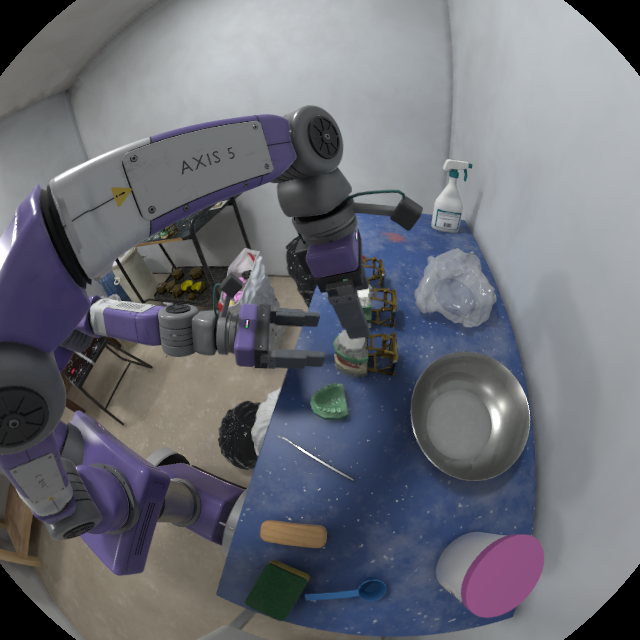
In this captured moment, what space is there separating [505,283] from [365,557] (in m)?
0.688

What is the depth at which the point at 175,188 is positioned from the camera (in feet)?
0.332

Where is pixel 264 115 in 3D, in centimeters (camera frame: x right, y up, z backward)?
(-4.0, 14.7, -12.8)

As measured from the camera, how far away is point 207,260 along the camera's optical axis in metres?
1.994

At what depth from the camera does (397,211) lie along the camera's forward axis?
20.5 centimetres

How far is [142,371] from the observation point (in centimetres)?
144.6

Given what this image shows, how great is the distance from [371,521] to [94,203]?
45.0cm

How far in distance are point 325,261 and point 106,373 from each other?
7.340ft

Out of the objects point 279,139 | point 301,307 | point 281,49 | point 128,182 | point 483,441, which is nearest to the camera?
point 128,182

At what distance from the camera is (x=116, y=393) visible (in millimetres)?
1325

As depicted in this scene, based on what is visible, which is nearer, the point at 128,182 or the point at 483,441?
the point at 128,182

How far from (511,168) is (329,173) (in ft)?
2.017

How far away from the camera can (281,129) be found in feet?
0.459

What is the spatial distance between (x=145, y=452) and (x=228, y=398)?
2.227 feet

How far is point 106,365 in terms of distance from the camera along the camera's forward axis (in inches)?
59.30

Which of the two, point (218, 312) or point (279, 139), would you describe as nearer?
point (279, 139)

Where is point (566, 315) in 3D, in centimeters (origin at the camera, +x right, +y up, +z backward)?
(43.5, 0.8, -26.9)

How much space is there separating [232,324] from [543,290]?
1.938 ft

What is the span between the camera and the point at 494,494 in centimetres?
25.4

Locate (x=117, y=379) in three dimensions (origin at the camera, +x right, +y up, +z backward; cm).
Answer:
(-160.2, -47.1, -140.8)

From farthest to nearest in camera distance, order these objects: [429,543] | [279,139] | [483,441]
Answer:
[483,441], [429,543], [279,139]

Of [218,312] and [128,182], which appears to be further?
[218,312]

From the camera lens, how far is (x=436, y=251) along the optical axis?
68.1 centimetres
